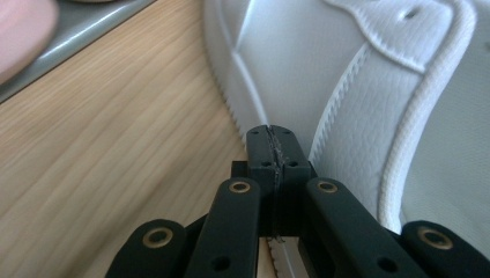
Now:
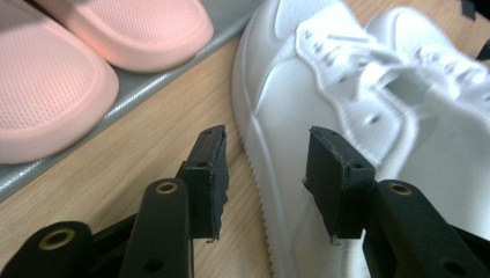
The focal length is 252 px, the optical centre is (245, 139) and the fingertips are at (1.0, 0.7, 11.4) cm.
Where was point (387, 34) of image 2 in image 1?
out of view
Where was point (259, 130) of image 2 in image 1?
[243, 67]
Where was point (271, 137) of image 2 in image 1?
[259, 72]
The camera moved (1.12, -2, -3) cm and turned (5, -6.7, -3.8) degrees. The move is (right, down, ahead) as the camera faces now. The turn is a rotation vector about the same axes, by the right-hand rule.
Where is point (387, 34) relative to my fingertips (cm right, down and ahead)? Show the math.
Match in image 1: out of view, so can't triangulate
Depth ≈ 19.8 cm
Right of the camera ≈ 11.3 cm
Down from the camera ≈ -8.4 cm
From the fingertips = (right, down, depth) - fingertips = (11.3, -8.4, 19.8) - (1.0, 0.7, 11.4) = (10.3, -9.1, 8.4) cm
Between the fingers? no
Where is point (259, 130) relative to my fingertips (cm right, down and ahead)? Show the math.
Match in image 1: (243, 67)
Lens distortion: small
With the camera's turn undone = (243, 67) rotated by (-5, 6.7, 3.8) degrees = (276, 91)
Shift in y = 91 - 130 = -39 px
Pixels from centre = 91 - 139 = -48 px
Depth = (focal length * move down - pixels from centre * move ahead) / shift = (252 * (-2) - (-48) * (-3)) / (-39) = (-504 - 144) / (-39) = -648 / (-39) = 16.6 cm
Right of the camera = (x - centre x) * depth / focal length = (259 - 245) * 16.6 / 252 = 0.9 cm
Down from the camera = (y - centre y) * depth / focal length = (130 - 139) * 16.6 / 252 = -0.6 cm
From the fingertips = (right, down, depth) - fingertips = (0.9, -0.6, 16.6) - (1.0, 0.7, 11.4) = (-0.1, -1.3, 5.2) cm
Between the fingers? no
